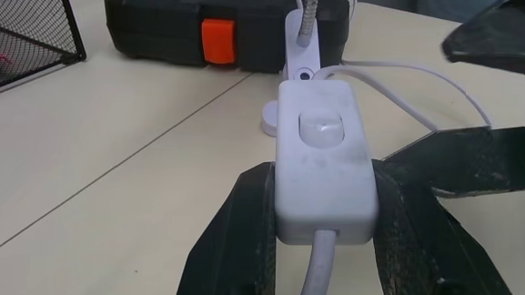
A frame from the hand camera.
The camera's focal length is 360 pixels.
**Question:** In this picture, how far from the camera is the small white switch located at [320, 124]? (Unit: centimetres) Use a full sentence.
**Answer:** Along the camera's viewing axis, the small white switch located at [320, 124] is 9.3 centimetres out.

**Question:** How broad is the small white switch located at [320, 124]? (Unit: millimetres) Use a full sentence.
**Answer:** Side to side, the width of the small white switch located at [320, 124] is about 11 millimetres.

